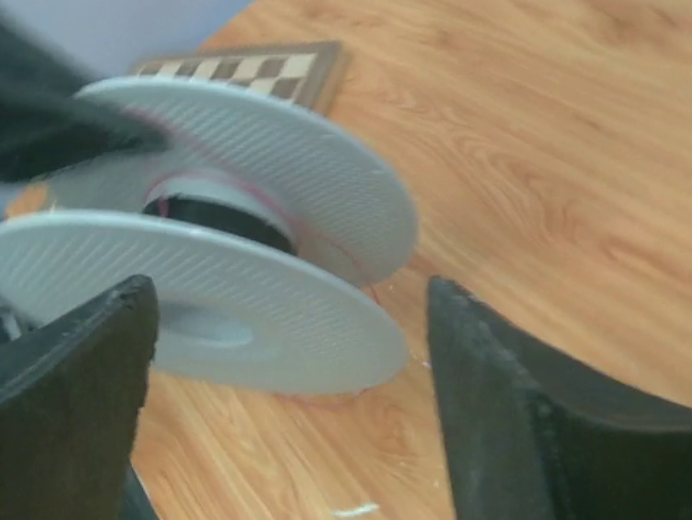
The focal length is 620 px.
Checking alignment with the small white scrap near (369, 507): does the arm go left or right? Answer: To line up with the small white scrap near (369, 507), the gripper must shift right.
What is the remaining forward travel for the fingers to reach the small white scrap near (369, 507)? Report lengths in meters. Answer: Projected onto the approach axis, the distance from the fingertips to the small white scrap near (369, 507) comes to 0.028 meters.
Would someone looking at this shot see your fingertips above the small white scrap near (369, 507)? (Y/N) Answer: Y.
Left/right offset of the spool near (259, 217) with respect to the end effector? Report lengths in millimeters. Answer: The side offset from the fingertips to the spool near (259, 217) works out to 18 millimeters to the left.
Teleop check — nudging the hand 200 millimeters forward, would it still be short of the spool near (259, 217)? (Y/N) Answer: N
